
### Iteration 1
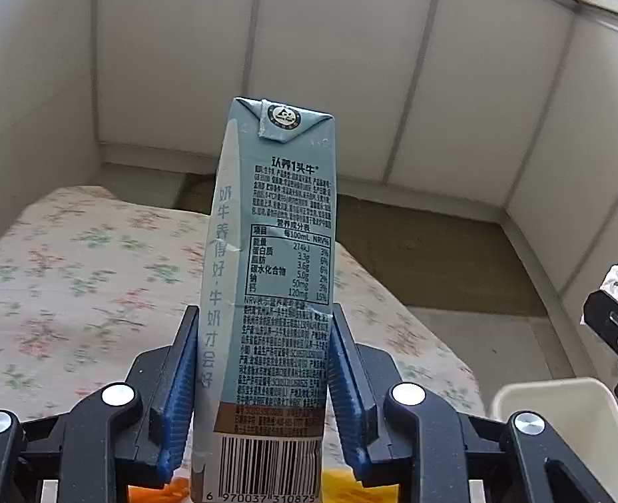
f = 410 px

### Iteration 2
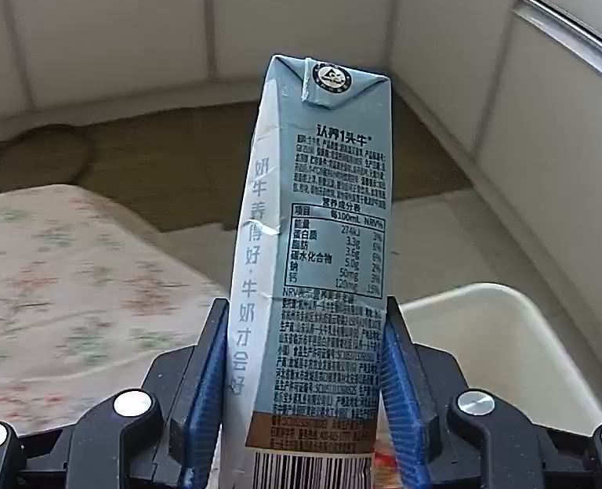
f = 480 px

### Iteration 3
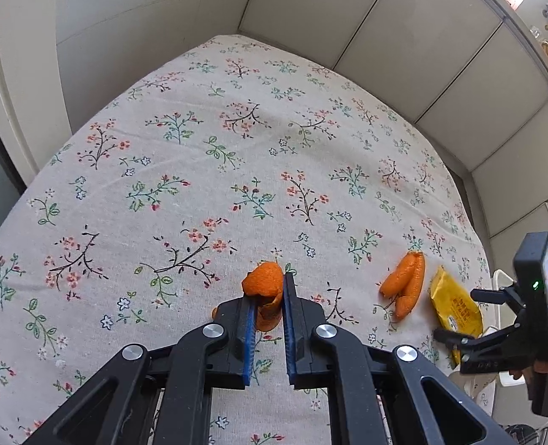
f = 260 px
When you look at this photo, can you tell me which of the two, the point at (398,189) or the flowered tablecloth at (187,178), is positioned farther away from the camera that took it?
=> point at (398,189)
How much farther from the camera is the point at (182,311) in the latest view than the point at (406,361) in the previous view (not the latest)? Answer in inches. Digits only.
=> 2.9
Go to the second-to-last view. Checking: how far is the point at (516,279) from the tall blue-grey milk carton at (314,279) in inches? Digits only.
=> 29.1
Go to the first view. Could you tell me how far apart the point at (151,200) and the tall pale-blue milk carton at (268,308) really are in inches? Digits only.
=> 38.5
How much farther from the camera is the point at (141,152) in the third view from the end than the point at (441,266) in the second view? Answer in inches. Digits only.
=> 11.0
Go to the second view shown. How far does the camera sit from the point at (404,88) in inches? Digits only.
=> 42.4
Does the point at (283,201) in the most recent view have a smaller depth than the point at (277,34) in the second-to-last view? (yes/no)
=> Yes
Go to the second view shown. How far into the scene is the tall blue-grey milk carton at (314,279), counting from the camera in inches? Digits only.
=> 3.9
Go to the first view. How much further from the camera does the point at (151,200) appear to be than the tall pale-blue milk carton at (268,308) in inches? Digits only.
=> 34.9
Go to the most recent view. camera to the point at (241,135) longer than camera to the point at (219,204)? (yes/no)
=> Yes
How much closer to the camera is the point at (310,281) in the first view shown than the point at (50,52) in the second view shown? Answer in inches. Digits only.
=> 28.0
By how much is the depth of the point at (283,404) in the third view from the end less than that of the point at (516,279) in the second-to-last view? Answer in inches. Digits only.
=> 25.7
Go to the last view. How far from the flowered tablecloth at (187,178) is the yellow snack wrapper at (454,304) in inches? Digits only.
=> 12.7
